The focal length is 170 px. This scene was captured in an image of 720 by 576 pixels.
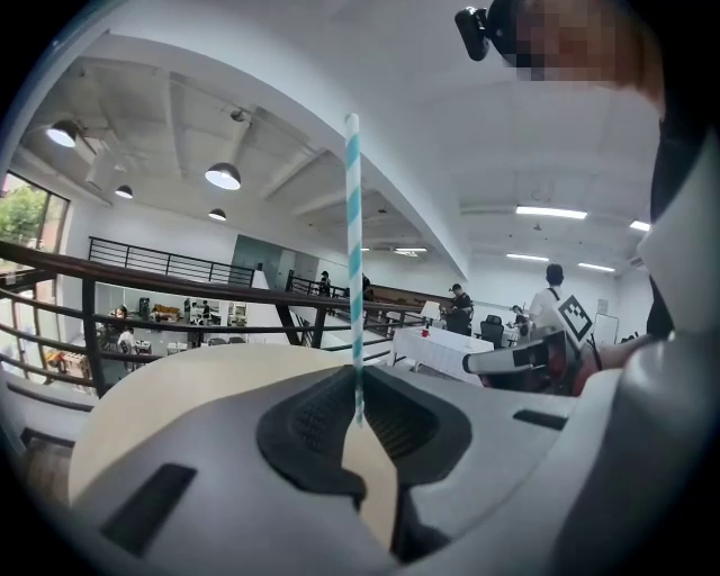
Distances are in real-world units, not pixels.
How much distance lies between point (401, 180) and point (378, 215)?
3796 millimetres

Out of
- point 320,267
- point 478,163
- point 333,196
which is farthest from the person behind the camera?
point 320,267

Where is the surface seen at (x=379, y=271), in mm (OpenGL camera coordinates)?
(905, 622, -7521)

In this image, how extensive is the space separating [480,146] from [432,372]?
387.7 cm

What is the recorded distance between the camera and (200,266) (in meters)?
4.434

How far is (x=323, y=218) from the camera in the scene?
21.058 feet

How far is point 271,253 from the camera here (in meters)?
6.543

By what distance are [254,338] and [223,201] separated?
4578 millimetres

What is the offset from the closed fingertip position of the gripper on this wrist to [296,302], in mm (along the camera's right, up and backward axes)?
(-401, -50, -911)

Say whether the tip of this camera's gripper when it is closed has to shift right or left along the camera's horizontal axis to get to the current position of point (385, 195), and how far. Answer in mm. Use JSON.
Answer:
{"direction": "right", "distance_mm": 276}

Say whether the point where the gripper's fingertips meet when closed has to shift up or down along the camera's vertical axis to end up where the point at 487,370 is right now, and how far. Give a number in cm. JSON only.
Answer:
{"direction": "down", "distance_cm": 4.1}

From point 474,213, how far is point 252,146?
5.555 metres

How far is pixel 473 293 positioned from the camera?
18.307ft

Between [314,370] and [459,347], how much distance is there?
1.400 metres

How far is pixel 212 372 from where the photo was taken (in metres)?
0.410

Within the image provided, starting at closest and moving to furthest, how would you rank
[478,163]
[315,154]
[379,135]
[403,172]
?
[379,135] → [403,172] → [478,163] → [315,154]

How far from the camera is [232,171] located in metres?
1.627

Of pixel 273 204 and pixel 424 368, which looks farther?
pixel 273 204

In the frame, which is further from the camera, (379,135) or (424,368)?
(424,368)

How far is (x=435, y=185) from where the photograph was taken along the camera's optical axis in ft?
8.122

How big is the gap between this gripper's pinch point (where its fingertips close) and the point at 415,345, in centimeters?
165.2

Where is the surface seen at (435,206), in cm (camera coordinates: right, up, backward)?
(125.1, 129.7, -249.8)

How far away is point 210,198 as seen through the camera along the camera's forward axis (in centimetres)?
408.4

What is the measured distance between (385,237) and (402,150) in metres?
5.372

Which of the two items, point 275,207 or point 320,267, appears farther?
point 320,267

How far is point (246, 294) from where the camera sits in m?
0.800

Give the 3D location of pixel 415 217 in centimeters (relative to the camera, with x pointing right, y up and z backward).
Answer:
(74.3, 89.9, -209.8)
